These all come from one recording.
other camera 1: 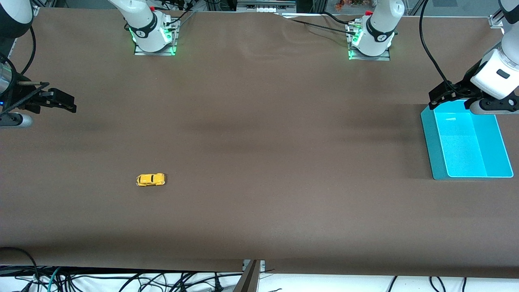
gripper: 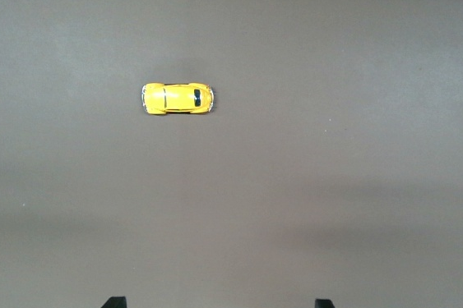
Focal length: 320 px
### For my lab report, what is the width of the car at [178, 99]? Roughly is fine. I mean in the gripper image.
4 centimetres

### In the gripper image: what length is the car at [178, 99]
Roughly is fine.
11 centimetres

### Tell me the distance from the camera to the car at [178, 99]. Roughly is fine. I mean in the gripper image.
49 centimetres

